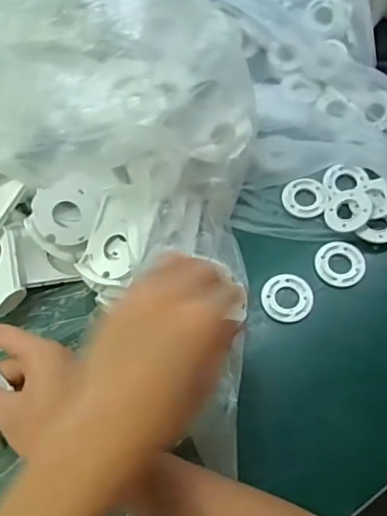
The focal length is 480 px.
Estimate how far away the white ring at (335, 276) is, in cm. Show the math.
Opposite edges: (314, 264), (365, 264)
Real size ≈ 4.7 cm
Size in the image = 365 - 314 = 51 px
Depth = focal length · real size / size in the image = 480 · 4.7 / 51 = 44.2 cm
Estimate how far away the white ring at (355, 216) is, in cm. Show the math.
Opposite edges: (324, 211), (372, 211)
Real size ≈ 4.5 cm
Size in the image = 372 - 324 = 48 px
Depth = focal length · real size / size in the image = 480 · 4.5 / 48 = 45.0 cm
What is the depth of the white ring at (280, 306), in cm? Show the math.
Opposite edges: (260, 298), (314, 298)
Real size ≈ 4.7 cm
Size in the image = 314 - 260 = 54 px
Depth = focal length · real size / size in the image = 480 · 4.7 / 54 = 41.8 cm
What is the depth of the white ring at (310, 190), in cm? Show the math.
Opposite edges: (280, 198), (326, 198)
Real size ≈ 4.5 cm
Size in the image = 326 - 280 = 46 px
Depth = focal length · real size / size in the image = 480 · 4.5 / 46 = 47.0 cm
